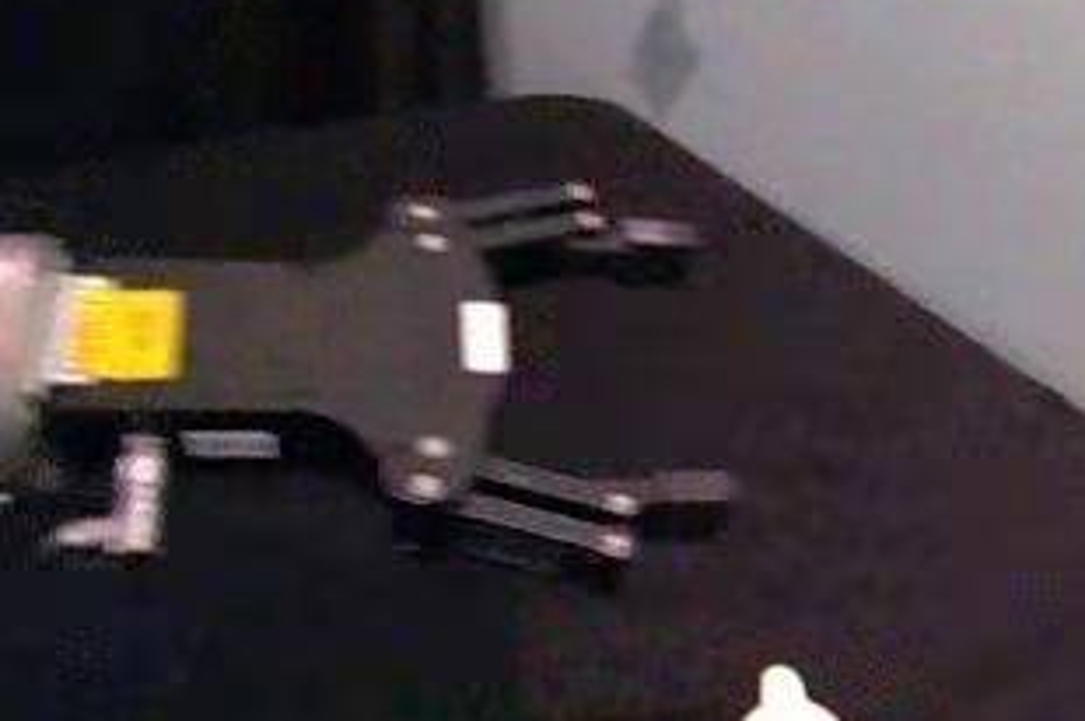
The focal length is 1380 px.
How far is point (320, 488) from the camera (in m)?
0.479
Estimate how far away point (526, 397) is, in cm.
53.9
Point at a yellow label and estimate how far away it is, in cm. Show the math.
Pixel: (124, 327)
Endpoints: (75, 334), (183, 334)
Span in pixels = 183 − 75 = 108 px
Real span ≈ 2.2 cm
Depth = focal length × real span ÷ span in pixels = 1380 × 2.2 ÷ 108 = 28.1 cm
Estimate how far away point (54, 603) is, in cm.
41.9
